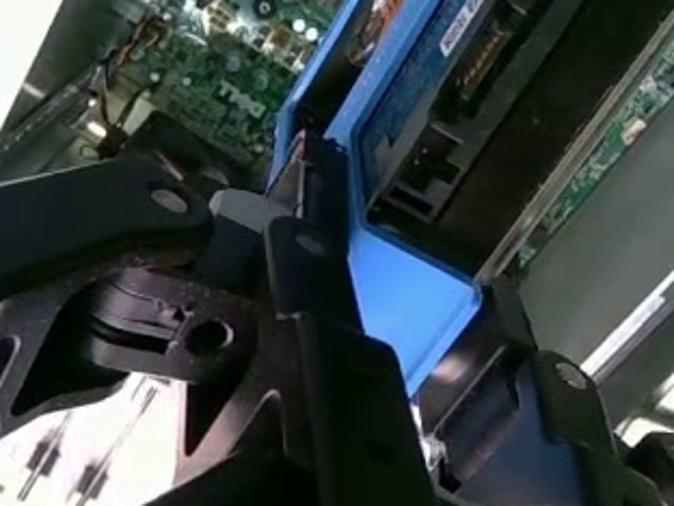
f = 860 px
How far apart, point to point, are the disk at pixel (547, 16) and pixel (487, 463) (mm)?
71 mm
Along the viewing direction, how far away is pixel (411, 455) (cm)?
8.4 cm
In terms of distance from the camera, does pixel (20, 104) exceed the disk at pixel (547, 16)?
Yes
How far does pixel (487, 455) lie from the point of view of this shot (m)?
0.124 m
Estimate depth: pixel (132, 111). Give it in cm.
44.2 cm
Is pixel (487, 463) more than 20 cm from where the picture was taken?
No
